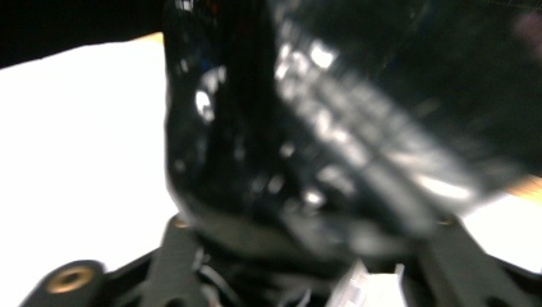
Prompt: Does the surface at x=145, y=155 appear closer to the camera than the surface at x=113, y=260 in this picture?
A) No B) Yes
Response: A

Prompt: By what amount is the surface at x=106, y=96 deeper than the surface at x=136, y=244?
A) 43.5 cm B) 17.3 cm C) 27.4 cm D) 10.9 cm
Response: B

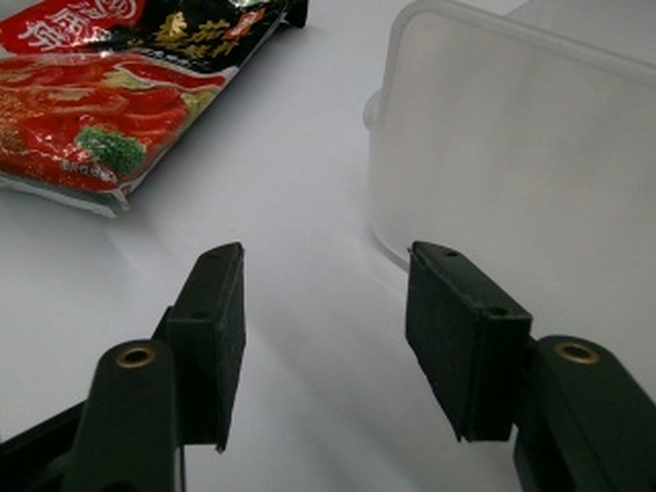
Prompt: Does the surface at x=109, y=322 appear closer to the camera than the surface at x=616, y=27 in this picture?
A) Yes B) No
Response: A

Prompt: By what amount is the surface at x=9, y=263 deeper than the surface at x=585, y=181?
A) 5.7 cm B) 11.7 cm
Response: A

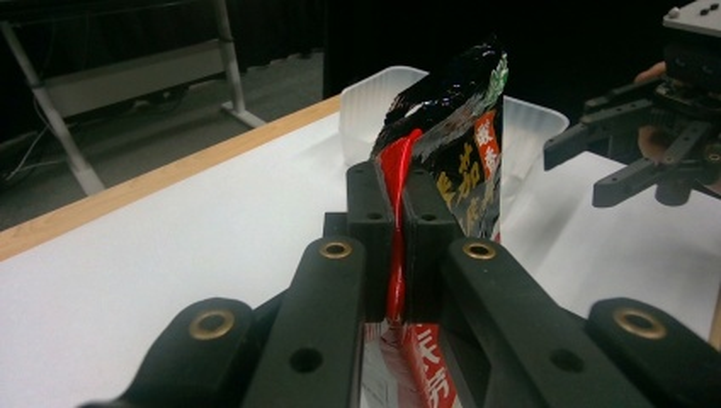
Prompt: Does the surface at x=189, y=177 appear closer to the camera than the surface at x=689, y=45 in this picture?
A) No B) Yes
Response: A

Prompt: By what amount is the surface at x=77, y=271 deeper than the surface at x=405, y=194?
A) 23.9 cm B) 48.6 cm
Response: A

